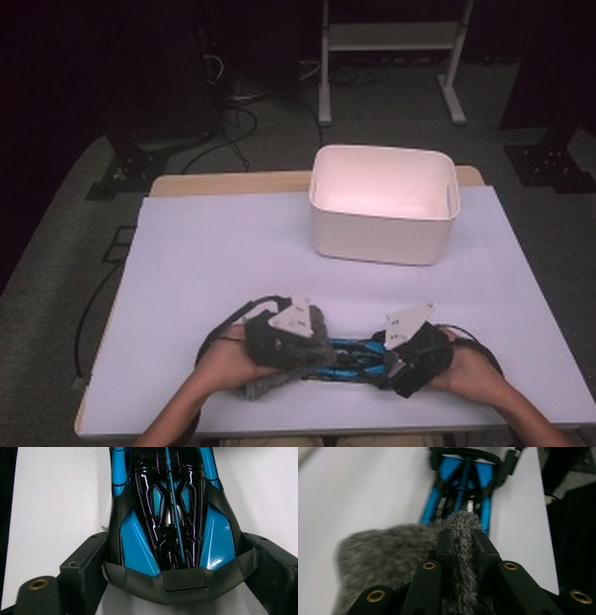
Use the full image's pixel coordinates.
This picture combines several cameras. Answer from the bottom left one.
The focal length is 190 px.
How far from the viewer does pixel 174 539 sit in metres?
0.077

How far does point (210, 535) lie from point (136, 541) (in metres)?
0.031

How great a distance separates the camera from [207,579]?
0.067 metres

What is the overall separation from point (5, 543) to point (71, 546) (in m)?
0.114

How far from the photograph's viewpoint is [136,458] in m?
0.089

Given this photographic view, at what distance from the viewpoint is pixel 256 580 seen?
2.89 inches

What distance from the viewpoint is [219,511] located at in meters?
0.083

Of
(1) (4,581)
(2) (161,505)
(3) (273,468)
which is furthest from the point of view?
(3) (273,468)

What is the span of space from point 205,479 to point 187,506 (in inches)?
0.74

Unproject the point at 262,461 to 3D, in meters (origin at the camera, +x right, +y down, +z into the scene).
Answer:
(0.088, -0.054, 0.139)

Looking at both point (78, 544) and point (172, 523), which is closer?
point (172, 523)

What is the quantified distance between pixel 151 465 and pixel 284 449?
127 millimetres

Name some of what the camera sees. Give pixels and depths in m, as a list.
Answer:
- car (169,491): 0.083 m

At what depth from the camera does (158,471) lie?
0.086 m

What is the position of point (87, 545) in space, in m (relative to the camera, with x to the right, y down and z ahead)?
(-0.025, 0.006, 0.075)

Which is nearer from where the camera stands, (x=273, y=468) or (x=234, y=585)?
(x=234, y=585)

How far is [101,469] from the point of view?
137mm

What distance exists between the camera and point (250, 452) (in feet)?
0.467
